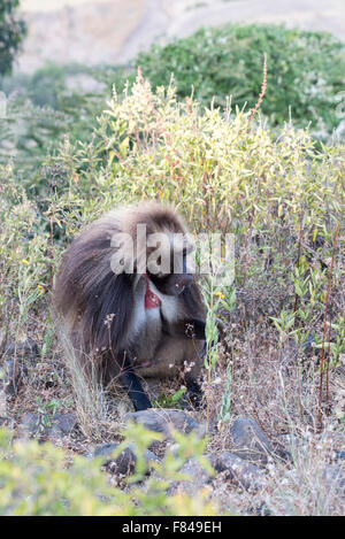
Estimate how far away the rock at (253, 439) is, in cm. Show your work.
Endpoints: (250, 418), (250, 459)
Physical size ≈ 19.8 cm
Size in the image = 459 - 418 = 41 px
Focal length ≈ 1470 px
Distance from the camera = focal length · physical size / size in the image = 1470 · 19.8 / 41 = 709.9 cm
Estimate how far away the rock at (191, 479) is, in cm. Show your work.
Endpoints: (200, 463), (170, 493)
Physical size ≈ 17.6 cm
Size in the image = √((200 - 170)² + (493 - 463)²) = 42 px
Distance from the camera = focal length · physical size / size in the image = 1470 · 17.6 / 42 = 616.0 cm
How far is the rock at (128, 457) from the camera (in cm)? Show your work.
Endpoints: (93, 449), (155, 461)
Physical size ≈ 28.8 cm
Size in the image = √((155 - 93)² + (461 - 449)²) = 63 px
Distance from the camera = focal length · physical size / size in the image = 1470 · 28.8 / 63 = 672.0 cm
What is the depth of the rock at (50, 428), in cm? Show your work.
Endpoints: (20, 425), (76, 425)
Physical size ≈ 29.0 cm
Size in the image = 76 - 20 = 56 px
Distance from the camera = focal length · physical size / size in the image = 1470 · 29.0 / 56 = 761.2 cm
